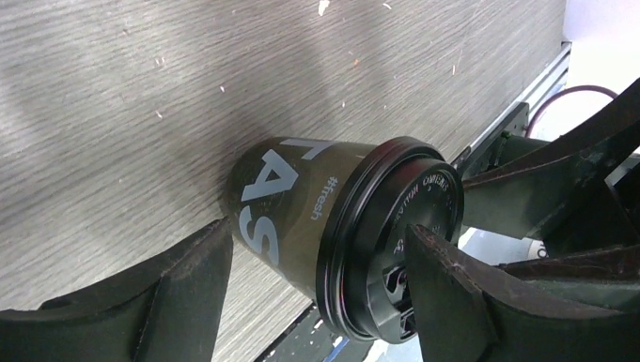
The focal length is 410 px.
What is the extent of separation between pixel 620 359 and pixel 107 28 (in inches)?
7.06

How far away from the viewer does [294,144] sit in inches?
7.82

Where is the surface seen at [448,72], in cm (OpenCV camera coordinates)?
(11.8, -9.9, 36.9)

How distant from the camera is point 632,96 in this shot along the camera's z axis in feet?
0.61

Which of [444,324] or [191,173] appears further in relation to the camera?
[191,173]

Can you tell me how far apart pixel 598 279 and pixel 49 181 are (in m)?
0.21

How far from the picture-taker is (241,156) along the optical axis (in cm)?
21.9

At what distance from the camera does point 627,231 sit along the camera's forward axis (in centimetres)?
18.4

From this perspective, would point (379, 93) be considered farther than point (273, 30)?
Yes

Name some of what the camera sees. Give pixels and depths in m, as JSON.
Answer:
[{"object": "cup", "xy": [292, 203], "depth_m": 0.169}]

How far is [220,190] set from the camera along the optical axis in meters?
0.21

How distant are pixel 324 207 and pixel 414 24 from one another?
0.22 metres

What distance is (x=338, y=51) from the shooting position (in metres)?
0.26

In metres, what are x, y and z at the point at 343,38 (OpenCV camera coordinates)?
(0.015, -0.090, 0.256)

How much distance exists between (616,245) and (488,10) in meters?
0.29

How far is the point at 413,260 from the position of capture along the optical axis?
13.5cm

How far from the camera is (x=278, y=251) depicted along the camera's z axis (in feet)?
0.57

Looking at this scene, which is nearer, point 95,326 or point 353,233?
point 95,326
